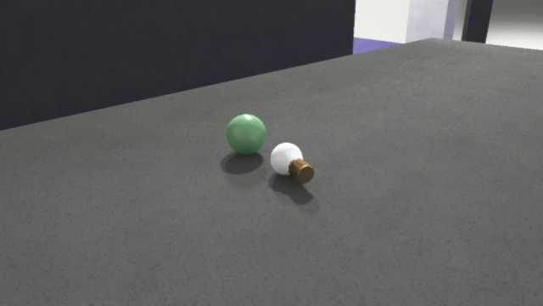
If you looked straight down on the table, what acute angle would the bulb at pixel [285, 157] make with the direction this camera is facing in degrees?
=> 25 degrees
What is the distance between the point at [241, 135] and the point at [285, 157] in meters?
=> 0.060 m
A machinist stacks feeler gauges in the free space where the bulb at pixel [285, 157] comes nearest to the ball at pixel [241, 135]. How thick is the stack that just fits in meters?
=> 0.028 m
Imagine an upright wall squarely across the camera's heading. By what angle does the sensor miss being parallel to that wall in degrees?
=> 23 degrees
